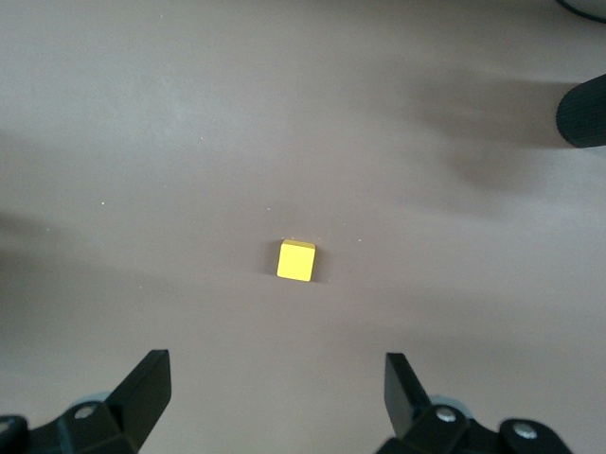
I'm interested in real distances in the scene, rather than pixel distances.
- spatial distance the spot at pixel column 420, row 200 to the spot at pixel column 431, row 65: 20.1 cm
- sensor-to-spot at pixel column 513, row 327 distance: 58.7 cm
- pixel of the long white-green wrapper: not in view
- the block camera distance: 53.4 cm
